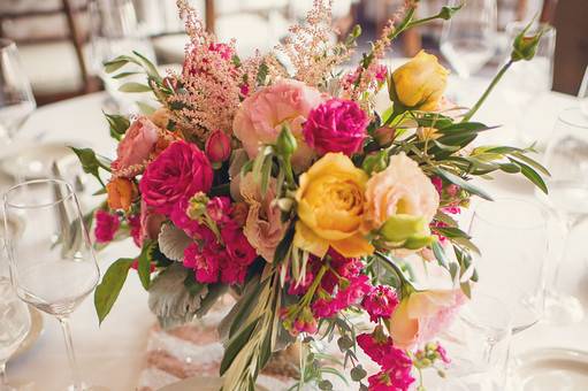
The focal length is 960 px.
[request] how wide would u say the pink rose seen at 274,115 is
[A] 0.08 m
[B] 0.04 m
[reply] A
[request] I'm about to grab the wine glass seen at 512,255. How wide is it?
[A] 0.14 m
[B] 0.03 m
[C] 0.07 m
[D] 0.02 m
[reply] C
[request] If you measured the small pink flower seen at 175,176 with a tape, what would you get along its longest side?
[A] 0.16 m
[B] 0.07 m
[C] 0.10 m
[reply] B
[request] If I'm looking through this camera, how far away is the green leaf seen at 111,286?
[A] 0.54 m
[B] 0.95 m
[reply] B
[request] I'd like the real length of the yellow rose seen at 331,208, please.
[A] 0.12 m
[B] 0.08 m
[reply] B
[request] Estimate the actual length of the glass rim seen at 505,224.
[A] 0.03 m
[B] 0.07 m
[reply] B
